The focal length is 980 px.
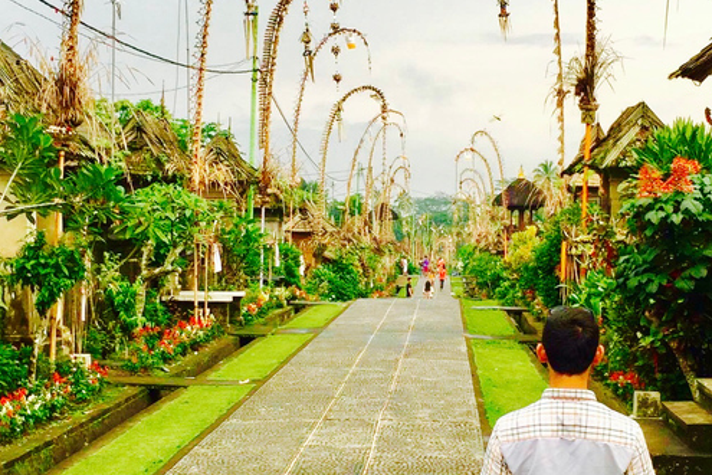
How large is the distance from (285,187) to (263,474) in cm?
2375

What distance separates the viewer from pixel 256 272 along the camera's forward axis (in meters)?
24.6

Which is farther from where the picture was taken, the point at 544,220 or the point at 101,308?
the point at 544,220

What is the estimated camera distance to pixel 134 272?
1814 centimetres

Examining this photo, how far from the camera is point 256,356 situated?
15.9m

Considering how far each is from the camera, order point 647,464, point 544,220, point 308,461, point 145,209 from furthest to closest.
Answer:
1. point 544,220
2. point 145,209
3. point 308,461
4. point 647,464

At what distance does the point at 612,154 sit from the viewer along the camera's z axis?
16.0 metres

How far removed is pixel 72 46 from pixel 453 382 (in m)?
6.23

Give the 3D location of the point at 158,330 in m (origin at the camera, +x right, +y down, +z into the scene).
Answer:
(-3.11, 1.46, 15.42)

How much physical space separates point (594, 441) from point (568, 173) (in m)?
17.5

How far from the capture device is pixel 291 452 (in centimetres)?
872

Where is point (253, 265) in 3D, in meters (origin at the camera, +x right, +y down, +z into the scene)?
(-2.46, 0.68, 23.59)

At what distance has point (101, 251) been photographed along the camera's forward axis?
16867 millimetres

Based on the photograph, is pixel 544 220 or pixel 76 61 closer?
pixel 76 61

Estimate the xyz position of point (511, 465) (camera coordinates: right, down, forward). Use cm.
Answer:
(47, 70, 299)

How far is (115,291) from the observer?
13.5m

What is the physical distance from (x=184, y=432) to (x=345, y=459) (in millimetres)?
2266

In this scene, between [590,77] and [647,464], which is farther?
[590,77]

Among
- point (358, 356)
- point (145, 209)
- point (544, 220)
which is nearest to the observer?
point (145, 209)

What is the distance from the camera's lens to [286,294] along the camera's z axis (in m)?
26.8

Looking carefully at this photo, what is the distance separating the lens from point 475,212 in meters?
55.0

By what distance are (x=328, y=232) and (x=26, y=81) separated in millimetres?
21611

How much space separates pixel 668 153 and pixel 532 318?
1146 centimetres
